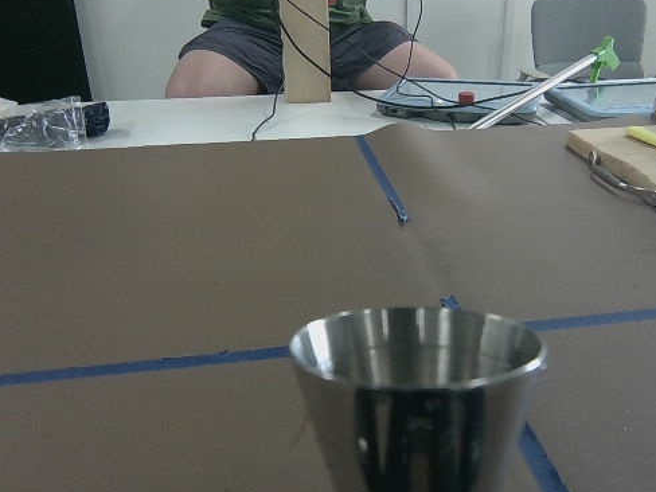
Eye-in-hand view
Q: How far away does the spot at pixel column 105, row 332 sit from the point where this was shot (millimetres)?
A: 366
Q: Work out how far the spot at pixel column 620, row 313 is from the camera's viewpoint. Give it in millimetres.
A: 362
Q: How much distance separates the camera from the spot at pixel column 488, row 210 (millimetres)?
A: 506
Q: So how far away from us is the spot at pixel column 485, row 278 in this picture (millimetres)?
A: 404
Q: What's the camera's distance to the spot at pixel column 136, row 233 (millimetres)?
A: 488
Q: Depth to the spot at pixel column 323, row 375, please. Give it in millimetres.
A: 161
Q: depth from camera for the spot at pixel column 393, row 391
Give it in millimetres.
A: 149
